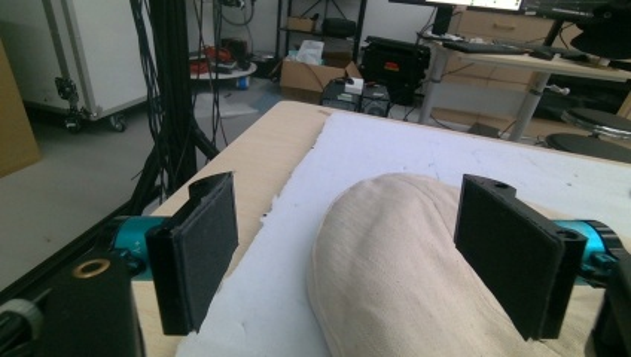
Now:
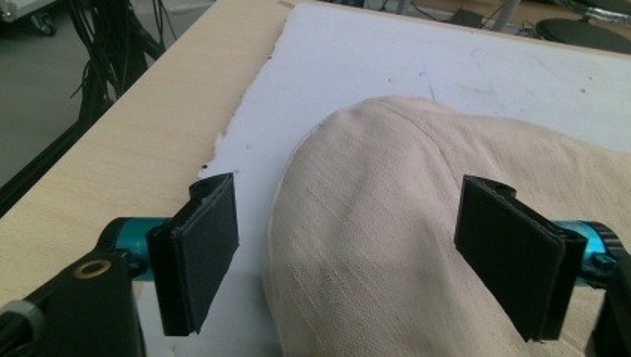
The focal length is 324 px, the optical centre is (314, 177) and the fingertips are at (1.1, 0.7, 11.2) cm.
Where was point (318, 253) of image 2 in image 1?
[349, 254]
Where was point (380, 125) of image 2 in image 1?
[393, 187]
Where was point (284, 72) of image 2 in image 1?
[324, 158]
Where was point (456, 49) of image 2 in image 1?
[459, 149]
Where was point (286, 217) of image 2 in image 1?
[326, 239]
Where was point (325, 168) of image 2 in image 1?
[354, 211]
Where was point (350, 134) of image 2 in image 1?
[372, 192]
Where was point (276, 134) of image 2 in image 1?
[316, 198]
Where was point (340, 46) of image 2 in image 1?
[366, 143]
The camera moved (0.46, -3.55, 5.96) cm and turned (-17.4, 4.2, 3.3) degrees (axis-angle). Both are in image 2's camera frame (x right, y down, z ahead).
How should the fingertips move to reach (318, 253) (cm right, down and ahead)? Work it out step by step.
Same point in image 1: (349, 254)
Lens distortion: small
With the camera's turn undone = (349, 254) rotated by (17.4, -4.2, -3.3) degrees = (326, 153)
Shift in y = 153 - 253 = -100 px
Pixels from centre = 153 - 177 = -24 px
Depth = (focal length * move down - pixels from centre * move ahead) / shift = (324 * (-3.55) - (-24) * 5.96) / (-100) = (-1150.2 - (-143.04)) / (-100) = -1007.16 / (-100) = 10.1 cm
Right of the camera = (x - centre x) * depth / focal length = (318 - 314) * 10.1 / 324 = 0.1 cm
Down from the camera = (y - centre y) * depth / focal length = (253 - 177) * 10.1 / 324 = 2.4 cm
From the fingertips = (right, down, depth) - fingertips = (0.1, 2.4, 10.1) - (1.1, 0.7, 11.2) = (-1.0, 1.7, -1.1) cm
Would the fingertips close on that exact spot? maybe
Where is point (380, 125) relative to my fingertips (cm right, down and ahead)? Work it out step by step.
Same point in image 1: (393, 187)
Lens distortion: small
With the camera's turn undone = (393, 187) rotated by (17.4, -4.2, -3.3) degrees = (368, 83)
Shift in y = 83 - 125 = -42 px
Pixels from centre = 83 - 177 = -94 px
Depth = (focal length * move down - pixels from centre * move ahead) / shift = (324 * (-3.55) - (-94) * 5.96) / (-42) = (-1150.2 - (-560.24)) / (-42) = -589.96 / (-42) = 14.0 cm
Right of the camera = (x - centre x) * depth / focal length = (380 - 314) * 14.0 / 324 = 2.9 cm
Down from the camera = (y - centre y) * depth / focal length = (125 - 177) * 14.0 / 324 = -2.2 cm
From the fingertips = (right, down, depth) - fingertips = (2.9, -2.2, 14.0) - (1.1, 0.7, 11.2) = (1.8, -2.9, 2.8) cm
Would the fingertips close on that exact spot? no
